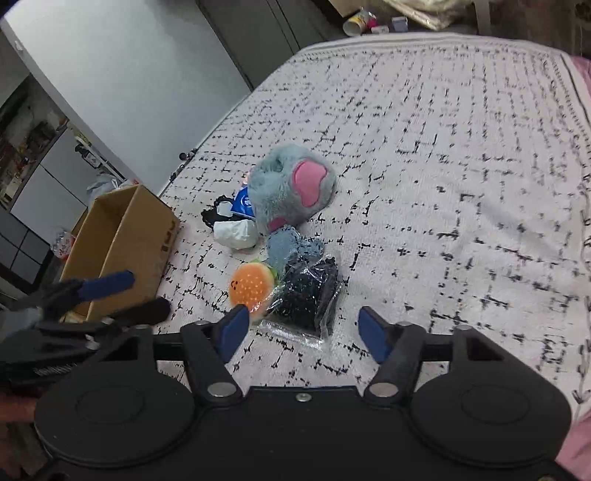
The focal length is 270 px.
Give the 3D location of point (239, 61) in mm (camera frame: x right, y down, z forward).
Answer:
(-402, -1140, 1419)

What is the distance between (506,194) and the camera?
19.0cm

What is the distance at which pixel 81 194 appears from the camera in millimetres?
1823

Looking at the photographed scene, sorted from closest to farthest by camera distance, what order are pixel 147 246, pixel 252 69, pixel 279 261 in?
pixel 279 261 → pixel 147 246 → pixel 252 69

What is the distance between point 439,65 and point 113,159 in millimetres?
1458

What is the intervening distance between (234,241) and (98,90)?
1.28m

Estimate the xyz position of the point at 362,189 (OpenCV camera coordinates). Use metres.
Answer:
(0.062, -0.056, 0.282)

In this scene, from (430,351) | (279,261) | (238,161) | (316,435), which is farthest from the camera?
(238,161)

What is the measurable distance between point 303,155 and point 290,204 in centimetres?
5.2

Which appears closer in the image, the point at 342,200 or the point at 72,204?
the point at 342,200

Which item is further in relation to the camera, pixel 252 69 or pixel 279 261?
pixel 252 69

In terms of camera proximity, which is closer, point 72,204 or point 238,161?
point 238,161

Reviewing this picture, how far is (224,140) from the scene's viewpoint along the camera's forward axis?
484mm

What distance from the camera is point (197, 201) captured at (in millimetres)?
411

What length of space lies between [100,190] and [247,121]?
1292 mm

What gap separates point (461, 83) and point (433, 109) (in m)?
0.10

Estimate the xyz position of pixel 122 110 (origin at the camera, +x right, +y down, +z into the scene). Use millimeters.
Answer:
(-887, -651, 1021)

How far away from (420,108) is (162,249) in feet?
1.35

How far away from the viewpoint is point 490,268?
6.99 inches

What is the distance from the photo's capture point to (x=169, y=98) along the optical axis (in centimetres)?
120.3

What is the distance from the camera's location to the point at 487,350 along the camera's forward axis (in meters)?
0.07

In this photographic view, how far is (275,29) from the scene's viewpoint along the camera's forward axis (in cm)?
110.6

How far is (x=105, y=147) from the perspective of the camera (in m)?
1.05
